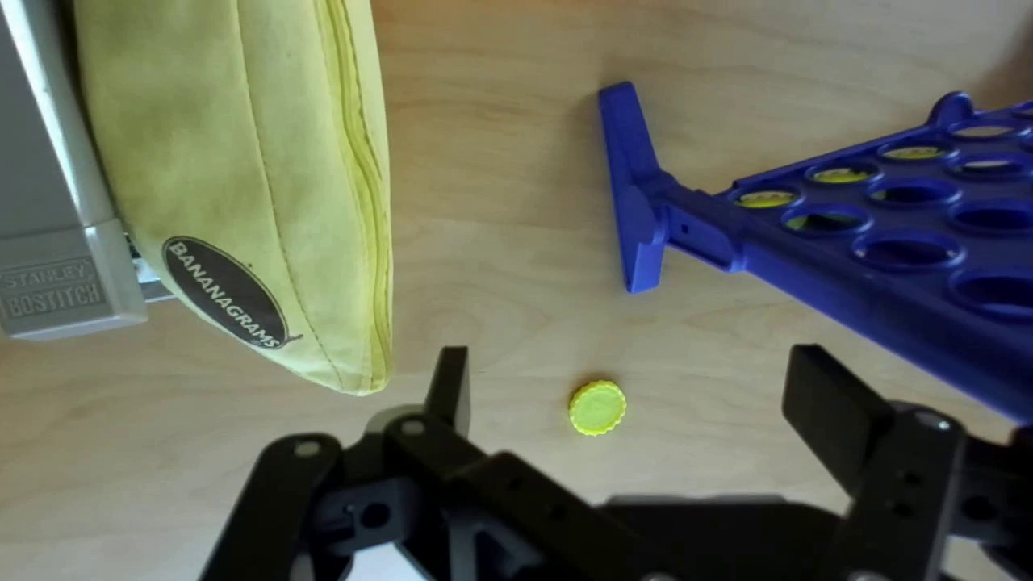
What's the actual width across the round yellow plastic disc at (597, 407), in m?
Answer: Approximately 0.032 m.
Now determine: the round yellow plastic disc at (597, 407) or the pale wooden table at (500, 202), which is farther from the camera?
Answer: The round yellow plastic disc, it's more distant.
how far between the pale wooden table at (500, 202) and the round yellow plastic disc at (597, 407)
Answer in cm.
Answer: That's roughly 12.5 cm.
